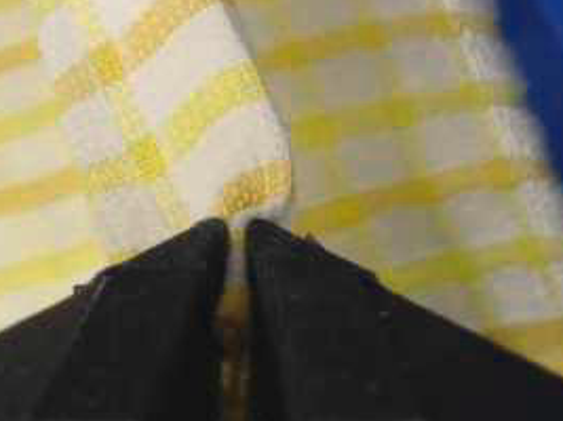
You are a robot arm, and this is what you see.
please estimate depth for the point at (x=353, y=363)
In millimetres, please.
Close to 102 mm.

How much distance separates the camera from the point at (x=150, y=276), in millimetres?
129 mm.

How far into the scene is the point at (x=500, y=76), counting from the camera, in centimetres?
Roughly 23.5 cm from the viewpoint.

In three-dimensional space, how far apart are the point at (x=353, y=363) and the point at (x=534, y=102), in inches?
approx 6.1 in

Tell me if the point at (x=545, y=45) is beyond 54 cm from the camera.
No

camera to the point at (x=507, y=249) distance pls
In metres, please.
Close to 0.225 m.

